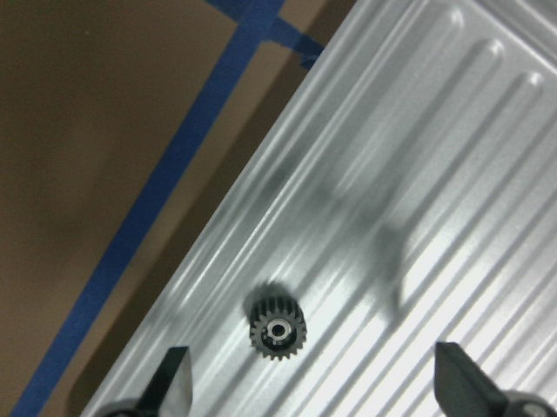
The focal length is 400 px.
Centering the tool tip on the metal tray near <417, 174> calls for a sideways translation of 4.0 centimeters to the right.
